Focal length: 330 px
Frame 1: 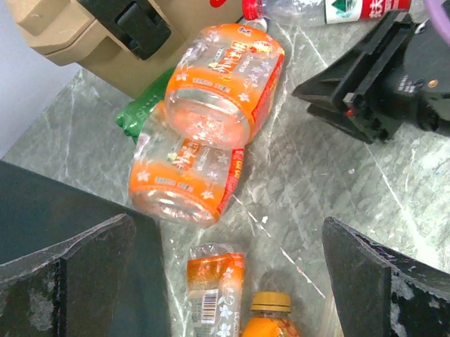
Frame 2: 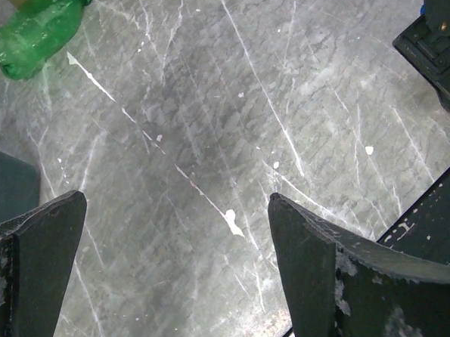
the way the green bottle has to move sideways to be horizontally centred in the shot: right.
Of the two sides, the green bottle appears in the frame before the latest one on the left.
